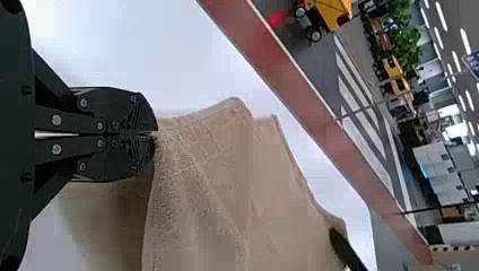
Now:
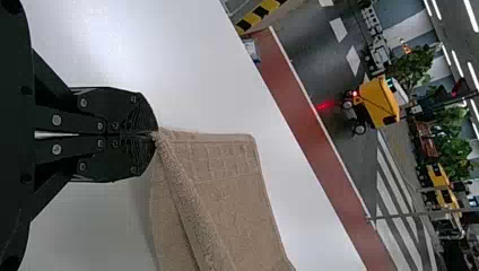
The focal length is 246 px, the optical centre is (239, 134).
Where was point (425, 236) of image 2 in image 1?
[385, 123]
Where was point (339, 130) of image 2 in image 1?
[296, 42]
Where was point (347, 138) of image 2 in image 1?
[305, 48]
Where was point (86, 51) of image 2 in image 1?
out of view
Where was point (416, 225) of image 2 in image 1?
[377, 116]
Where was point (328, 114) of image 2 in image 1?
[281, 25]
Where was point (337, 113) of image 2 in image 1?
[291, 24]
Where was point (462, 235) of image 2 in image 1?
[414, 115]
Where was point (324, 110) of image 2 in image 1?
[276, 22]
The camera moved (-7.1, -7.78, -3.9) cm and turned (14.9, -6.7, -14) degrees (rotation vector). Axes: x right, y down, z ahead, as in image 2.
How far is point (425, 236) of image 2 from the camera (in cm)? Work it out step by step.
Same point in image 1: (385, 123)
Lens distortion: small
Corrected for the turn = (385, 123) rotated by (-14.9, 6.7, 14) degrees = (424, 234)
Shift in y = 234 - 236 = -2 px, too small to triangulate
Depth by eye ≈ 569.3 cm
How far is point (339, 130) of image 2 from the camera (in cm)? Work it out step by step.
Same point in image 1: (296, 42)
Lens distortion: small
Corrected for the turn = (296, 42) rotated by (-14.9, 6.7, 14) degrees = (336, 127)
Shift in x = 336 - 339 = -3 px, too small to triangulate
Depth by eye ≈ 381.2 cm
